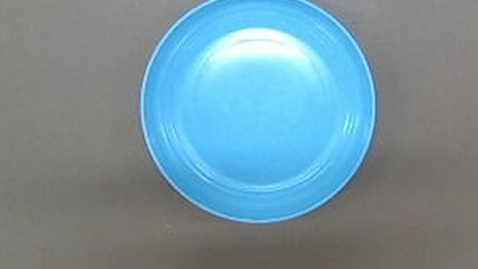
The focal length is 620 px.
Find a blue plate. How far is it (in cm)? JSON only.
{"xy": [258, 105], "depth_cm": 53.7}
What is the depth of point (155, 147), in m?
0.519
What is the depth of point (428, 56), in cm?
54.4
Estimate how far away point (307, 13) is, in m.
0.516
